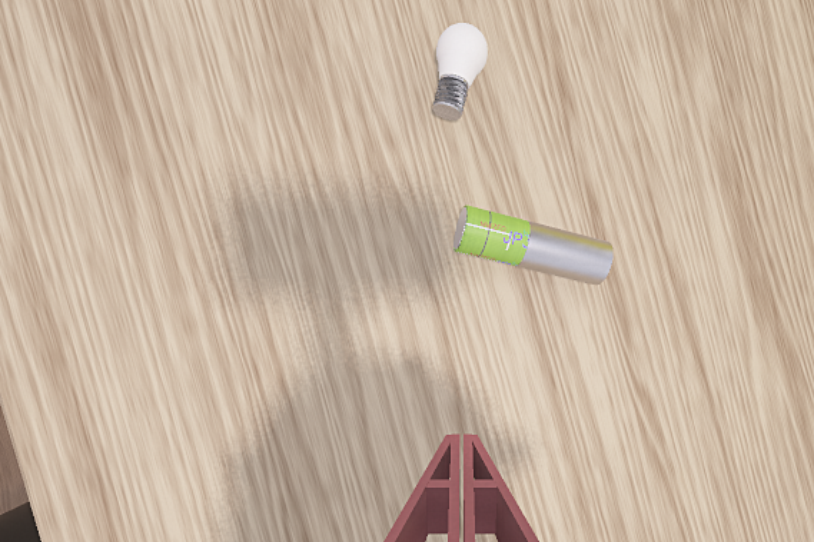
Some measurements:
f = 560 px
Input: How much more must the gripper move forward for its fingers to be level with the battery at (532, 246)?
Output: The battery at (532, 246) lies ahead of the gripper tips, along the gripper axis, by 0.139 m.
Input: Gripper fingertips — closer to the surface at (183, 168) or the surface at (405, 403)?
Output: The hand is nearer to either the surface at (183, 168) or the surface at (405, 403), and that one is the surface at (405, 403).
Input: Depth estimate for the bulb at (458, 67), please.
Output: From the lens, the bulb at (458, 67) is about 0.239 m away.
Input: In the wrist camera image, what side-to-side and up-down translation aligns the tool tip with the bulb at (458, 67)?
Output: Before approaching the bulb at (458, 67), the arm must first move 0.002 m left and 0.057 m up.
